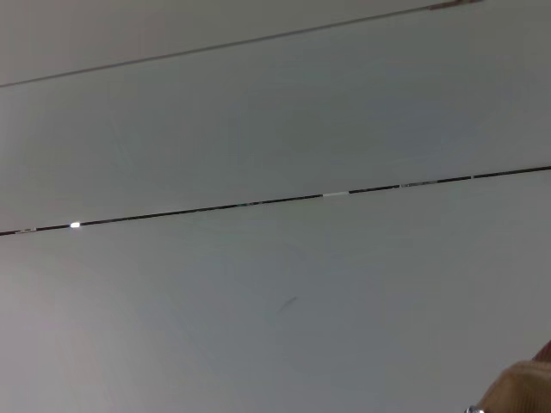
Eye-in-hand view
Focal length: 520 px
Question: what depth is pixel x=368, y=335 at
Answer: Approximately 777 mm.

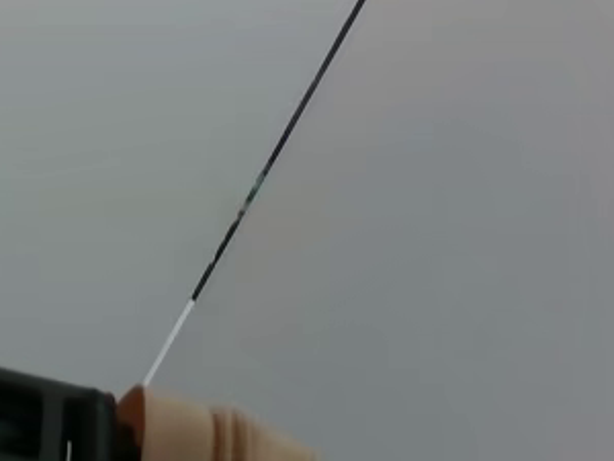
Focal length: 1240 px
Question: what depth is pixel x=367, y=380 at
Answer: Approximately 742 mm.

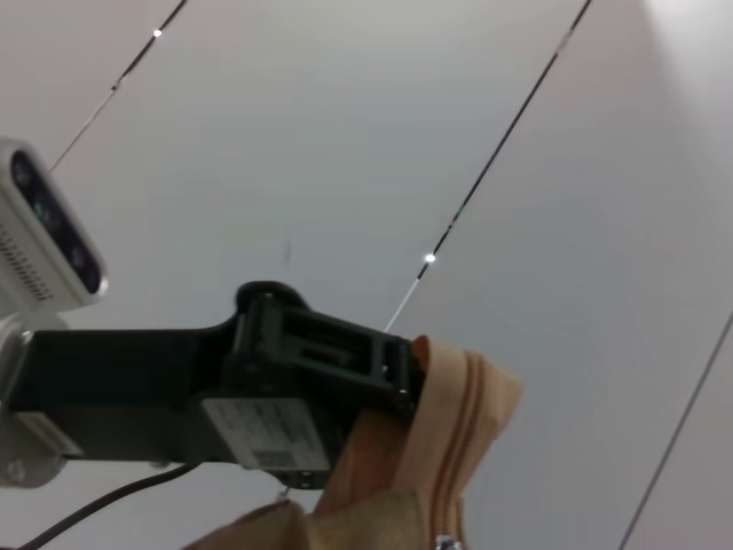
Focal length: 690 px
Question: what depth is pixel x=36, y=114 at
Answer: Approximately 667 mm.

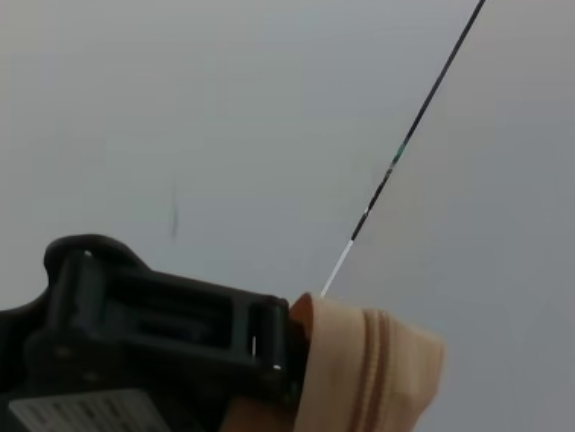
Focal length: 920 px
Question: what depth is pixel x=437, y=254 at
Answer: Approximately 793 mm.

